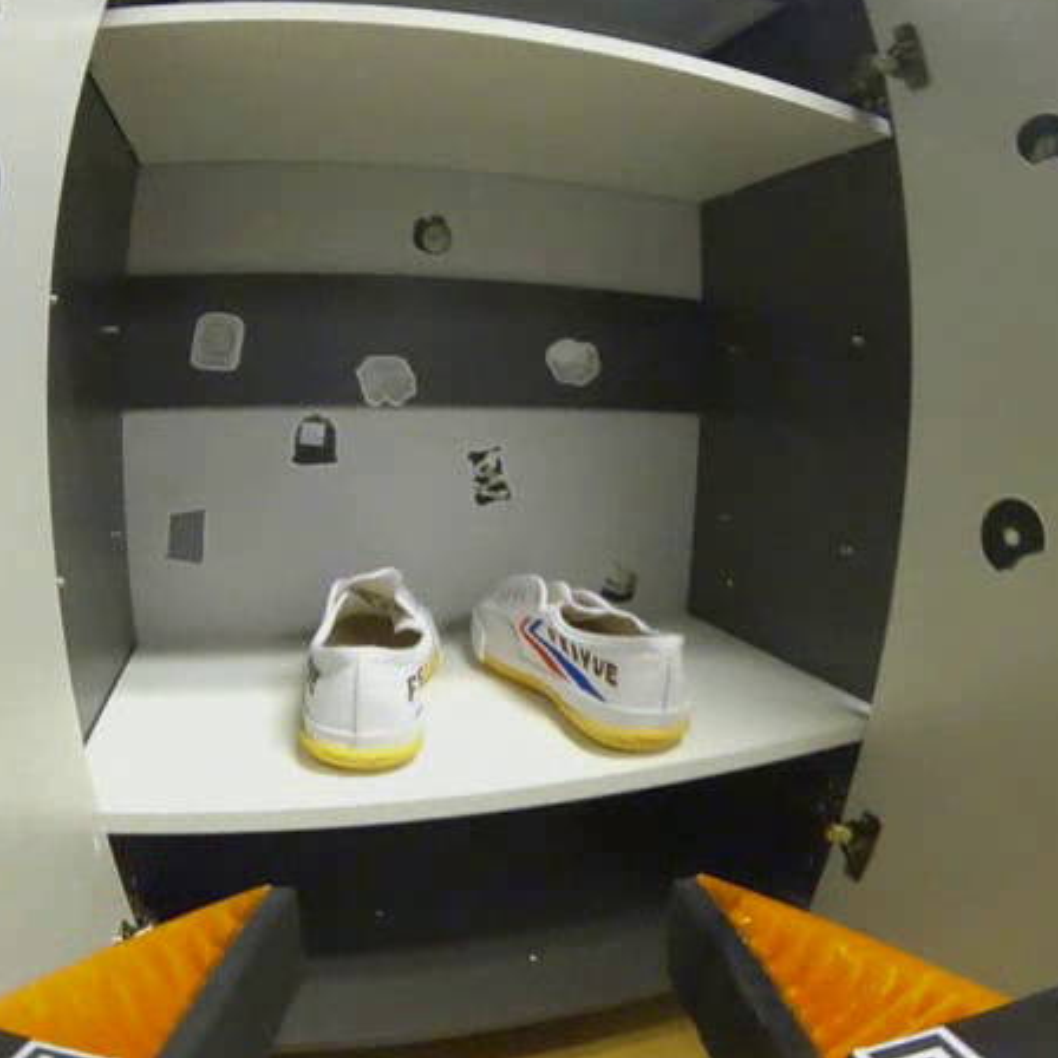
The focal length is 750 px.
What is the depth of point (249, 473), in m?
0.562
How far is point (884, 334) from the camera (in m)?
0.413
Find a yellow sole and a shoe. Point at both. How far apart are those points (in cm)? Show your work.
Yellow sole: pixel (631, 740), depth ≈ 38.5 cm
Shoe: pixel (369, 664), depth ≈ 37.1 cm
Difference across the image ≈ 14.6 cm
Depth difference = 38.5 − 37.1 = 1.4 cm
Straight-line distance = √(difference across the image² + depth difference²) = √(14.6² + 1.4²) = 14.7 cm
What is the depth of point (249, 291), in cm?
53.2
